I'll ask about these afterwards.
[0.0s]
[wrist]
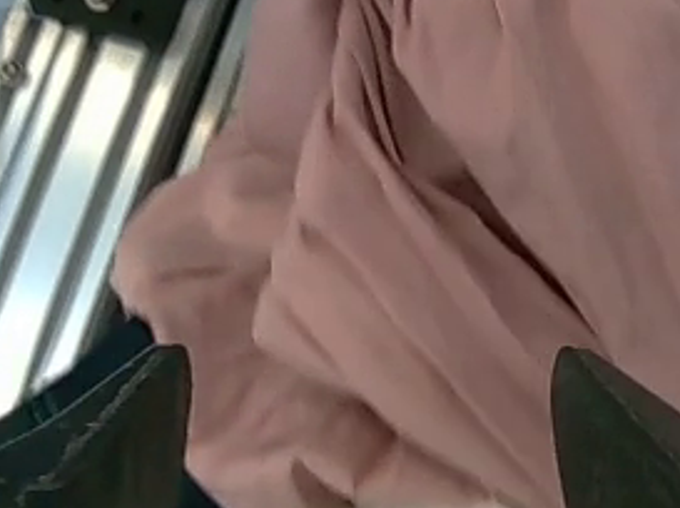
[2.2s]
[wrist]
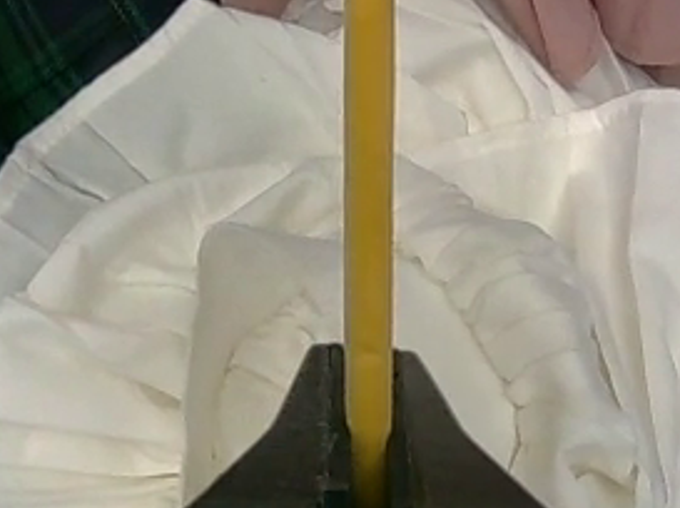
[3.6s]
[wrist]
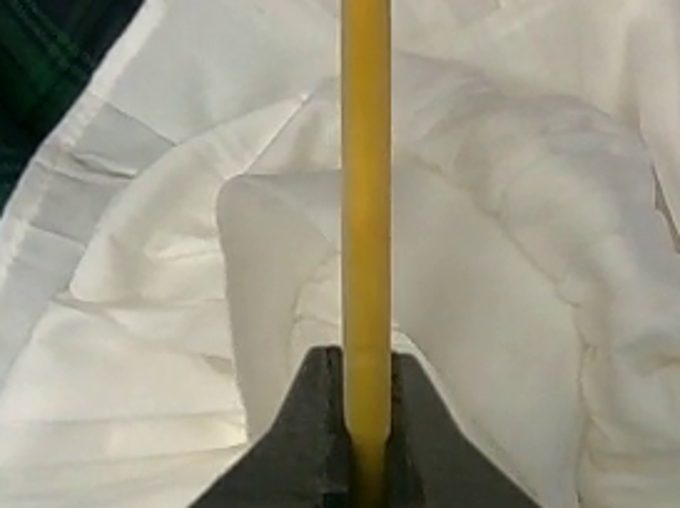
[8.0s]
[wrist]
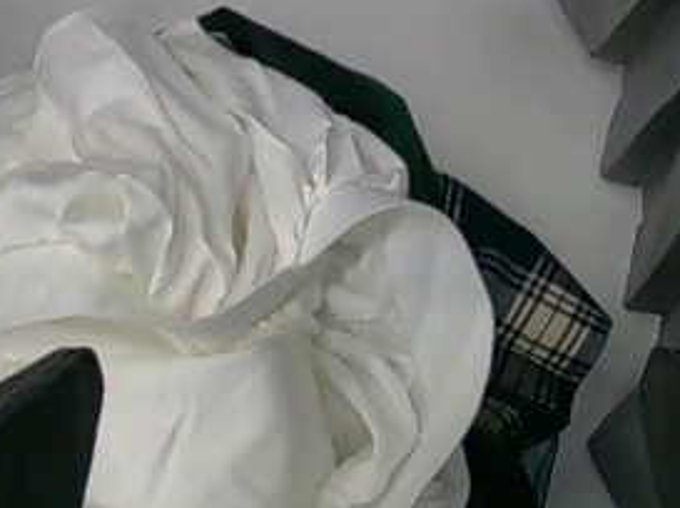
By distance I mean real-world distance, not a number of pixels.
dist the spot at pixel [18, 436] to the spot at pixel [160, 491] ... 0.194 m.
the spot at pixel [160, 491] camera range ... 0.304 m.
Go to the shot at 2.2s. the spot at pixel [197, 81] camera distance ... 0.285 m.
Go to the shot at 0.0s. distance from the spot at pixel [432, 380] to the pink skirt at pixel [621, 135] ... 0.079 m.
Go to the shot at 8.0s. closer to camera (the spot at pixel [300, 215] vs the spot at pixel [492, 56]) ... The spot at pixel [300, 215].
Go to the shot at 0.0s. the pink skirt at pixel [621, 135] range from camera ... 0.248 m.
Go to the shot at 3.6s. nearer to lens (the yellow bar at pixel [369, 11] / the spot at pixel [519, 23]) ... The yellow bar at pixel [369, 11].
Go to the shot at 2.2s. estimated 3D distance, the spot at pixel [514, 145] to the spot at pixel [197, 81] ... 0.097 m.
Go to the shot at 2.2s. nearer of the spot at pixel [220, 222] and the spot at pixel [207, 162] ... The spot at pixel [220, 222].
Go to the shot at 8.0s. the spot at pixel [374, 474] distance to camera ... 0.324 m.
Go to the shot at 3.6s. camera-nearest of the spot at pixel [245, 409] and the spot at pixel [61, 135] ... The spot at pixel [245, 409].
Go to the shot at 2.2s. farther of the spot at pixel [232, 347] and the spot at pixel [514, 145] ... The spot at pixel [514, 145].
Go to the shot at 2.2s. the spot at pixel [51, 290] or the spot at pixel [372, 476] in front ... The spot at pixel [372, 476].
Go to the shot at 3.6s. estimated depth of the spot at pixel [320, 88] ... 0.249 m.
